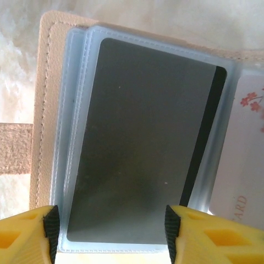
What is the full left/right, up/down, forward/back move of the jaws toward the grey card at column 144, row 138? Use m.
right by 0.013 / up by 0.032 / forward by 0.012
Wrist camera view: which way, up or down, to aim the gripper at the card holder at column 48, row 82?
up
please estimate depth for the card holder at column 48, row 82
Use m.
0.079
